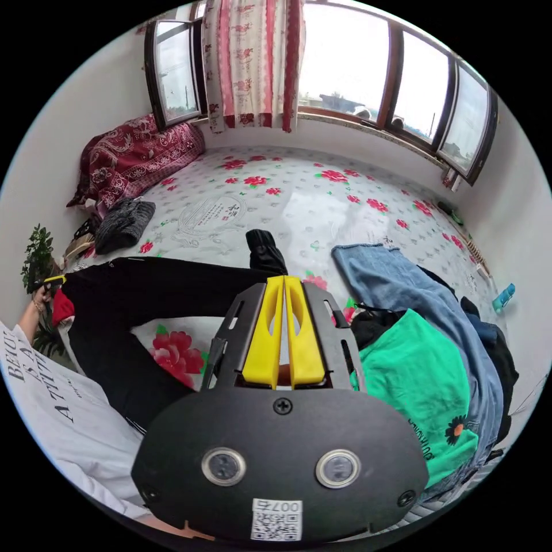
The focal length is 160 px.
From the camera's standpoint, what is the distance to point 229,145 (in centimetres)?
134.5

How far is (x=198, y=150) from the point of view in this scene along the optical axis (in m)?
1.310

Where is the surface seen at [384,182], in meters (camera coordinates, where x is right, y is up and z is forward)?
(0.984, 0.898, 1.107)

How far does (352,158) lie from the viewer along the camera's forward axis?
1202 mm

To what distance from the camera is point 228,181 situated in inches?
38.30

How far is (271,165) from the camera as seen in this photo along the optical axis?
3.634 ft

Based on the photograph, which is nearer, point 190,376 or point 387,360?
point 387,360

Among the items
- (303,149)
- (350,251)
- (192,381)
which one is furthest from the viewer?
(303,149)

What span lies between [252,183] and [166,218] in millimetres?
594

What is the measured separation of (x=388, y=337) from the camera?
367 mm

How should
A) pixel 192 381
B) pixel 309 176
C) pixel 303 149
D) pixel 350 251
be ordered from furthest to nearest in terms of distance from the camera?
pixel 303 149
pixel 309 176
pixel 350 251
pixel 192 381

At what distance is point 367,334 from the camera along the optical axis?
0.389m

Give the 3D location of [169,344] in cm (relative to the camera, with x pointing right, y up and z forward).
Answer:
(-35.8, -20.9, 44.7)

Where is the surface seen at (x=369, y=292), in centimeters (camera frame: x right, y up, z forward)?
(32.5, -4.0, 51.1)

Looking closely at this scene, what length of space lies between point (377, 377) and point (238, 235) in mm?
722

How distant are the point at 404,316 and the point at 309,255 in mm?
413

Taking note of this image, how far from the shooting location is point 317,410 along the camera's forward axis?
0.043m

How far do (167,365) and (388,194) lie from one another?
1684 millimetres

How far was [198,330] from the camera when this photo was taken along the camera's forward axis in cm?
47.7

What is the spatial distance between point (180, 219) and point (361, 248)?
0.949m

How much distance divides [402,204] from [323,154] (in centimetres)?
87.7

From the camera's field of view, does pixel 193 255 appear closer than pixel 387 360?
No

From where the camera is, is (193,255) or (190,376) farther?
(193,255)
